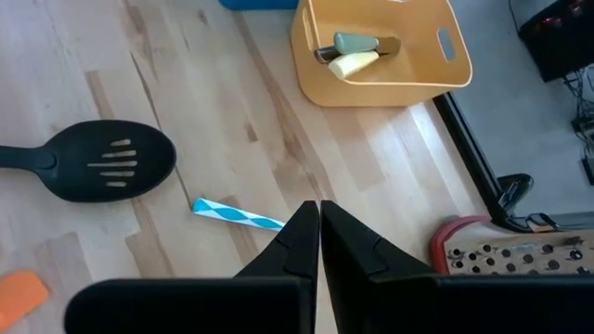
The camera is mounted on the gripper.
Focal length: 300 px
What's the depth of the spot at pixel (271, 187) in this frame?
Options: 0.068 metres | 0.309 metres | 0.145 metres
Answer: 0.309 metres
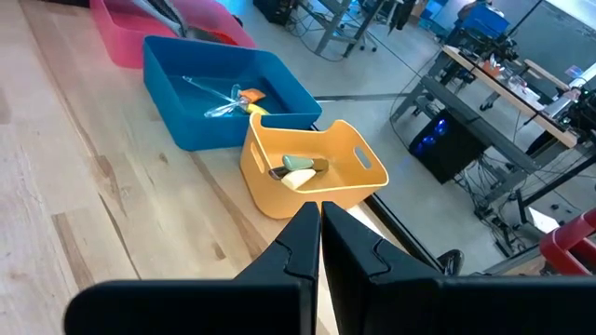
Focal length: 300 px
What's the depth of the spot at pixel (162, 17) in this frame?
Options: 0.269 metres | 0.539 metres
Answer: 0.539 metres
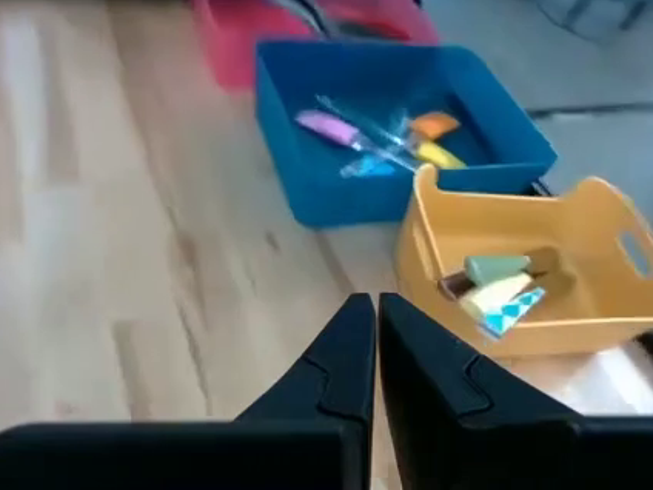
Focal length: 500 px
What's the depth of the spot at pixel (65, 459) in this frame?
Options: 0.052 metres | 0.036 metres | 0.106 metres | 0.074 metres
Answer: 0.036 metres
